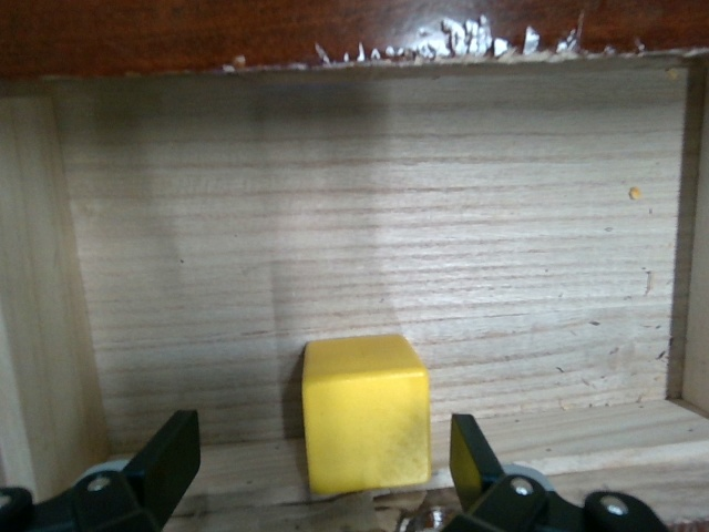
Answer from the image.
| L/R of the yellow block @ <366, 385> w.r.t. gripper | right |
